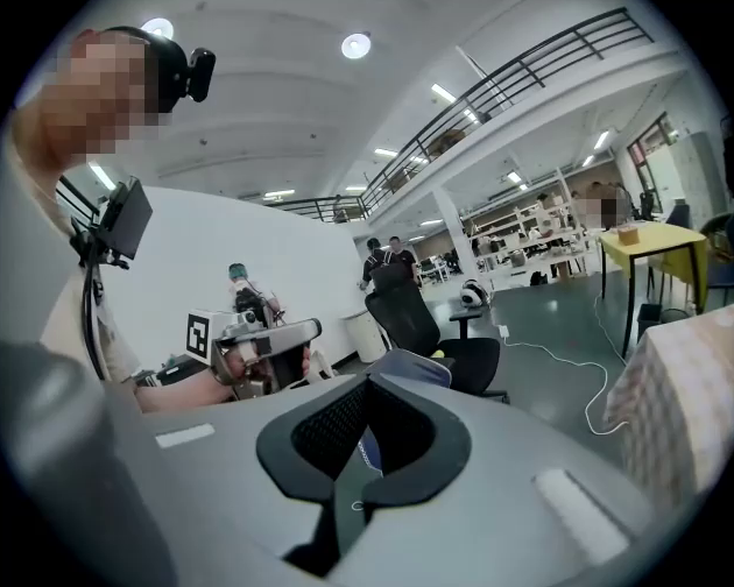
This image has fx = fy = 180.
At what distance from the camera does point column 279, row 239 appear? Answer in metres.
about 2.256 m
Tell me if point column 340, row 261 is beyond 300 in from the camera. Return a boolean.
false
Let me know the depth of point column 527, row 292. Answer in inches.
about 91.7 in
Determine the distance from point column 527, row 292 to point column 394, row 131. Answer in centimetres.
about 528.8 cm
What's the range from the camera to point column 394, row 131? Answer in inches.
about 154.6 in
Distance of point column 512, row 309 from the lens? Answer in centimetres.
about 213.3 cm
